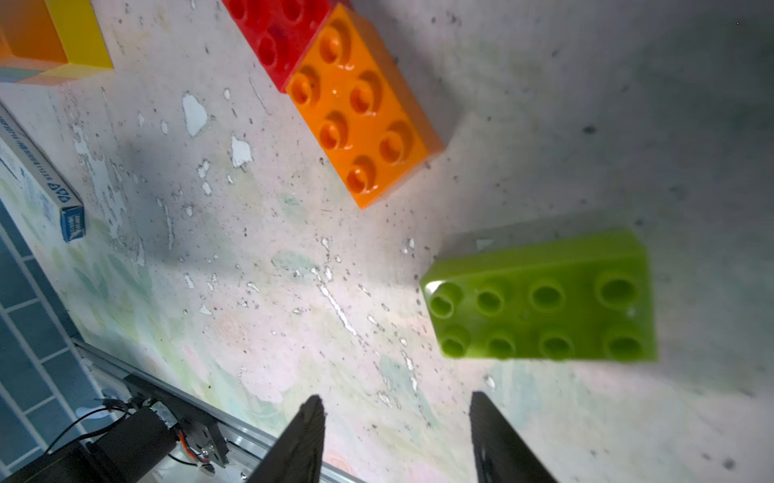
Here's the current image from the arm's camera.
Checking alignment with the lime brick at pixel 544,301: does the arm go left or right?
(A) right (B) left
A
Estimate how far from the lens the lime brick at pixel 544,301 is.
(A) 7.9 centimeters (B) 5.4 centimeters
A
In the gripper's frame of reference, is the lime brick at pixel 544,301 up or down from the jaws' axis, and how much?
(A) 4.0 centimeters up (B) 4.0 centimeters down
A
